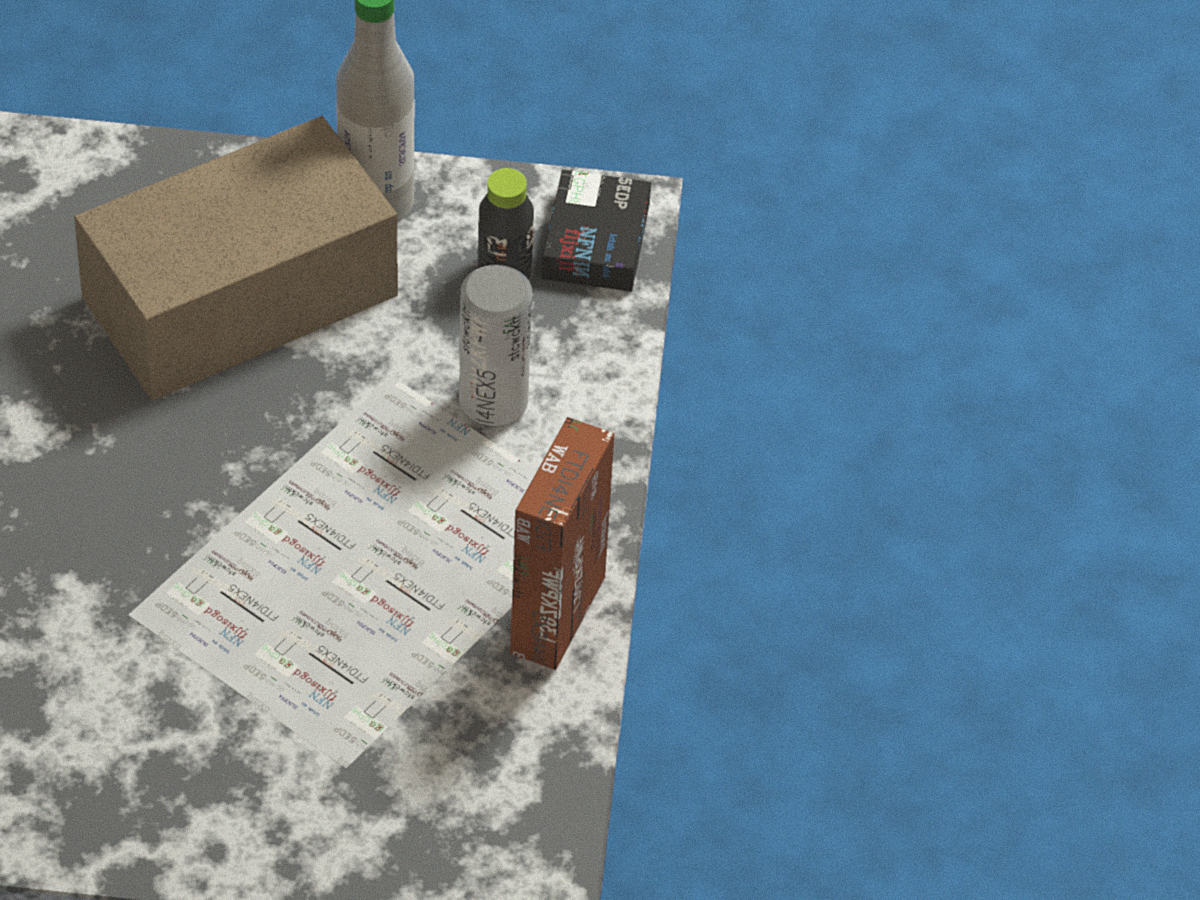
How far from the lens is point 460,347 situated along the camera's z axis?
9.930ft

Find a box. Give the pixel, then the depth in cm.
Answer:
(237, 256), 304.2 cm

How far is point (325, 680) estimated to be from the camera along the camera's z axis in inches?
114.94

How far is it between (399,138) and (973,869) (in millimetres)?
1109

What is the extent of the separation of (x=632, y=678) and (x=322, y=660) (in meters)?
1.09

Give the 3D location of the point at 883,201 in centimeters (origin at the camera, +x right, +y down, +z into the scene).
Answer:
(31.0, -27.1, 440.1)

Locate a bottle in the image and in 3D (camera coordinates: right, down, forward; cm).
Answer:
(506, 223), at (-7.2, -17.4, 310.0)

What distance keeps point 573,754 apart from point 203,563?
31.9cm

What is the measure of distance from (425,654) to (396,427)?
0.700ft

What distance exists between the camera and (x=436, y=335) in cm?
312.7

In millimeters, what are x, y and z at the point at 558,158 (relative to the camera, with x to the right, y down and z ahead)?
(-46, -320, 4423)

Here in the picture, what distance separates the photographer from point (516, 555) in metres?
2.85

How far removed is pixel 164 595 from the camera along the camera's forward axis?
2.96 m

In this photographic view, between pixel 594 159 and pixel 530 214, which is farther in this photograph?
pixel 594 159

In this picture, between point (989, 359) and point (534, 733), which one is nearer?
point (534, 733)

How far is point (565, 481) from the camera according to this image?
2.82 meters

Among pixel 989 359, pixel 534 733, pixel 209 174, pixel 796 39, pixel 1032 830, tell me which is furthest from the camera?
pixel 796 39

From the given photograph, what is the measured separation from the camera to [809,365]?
4252 millimetres

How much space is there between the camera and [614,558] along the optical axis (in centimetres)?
299.8
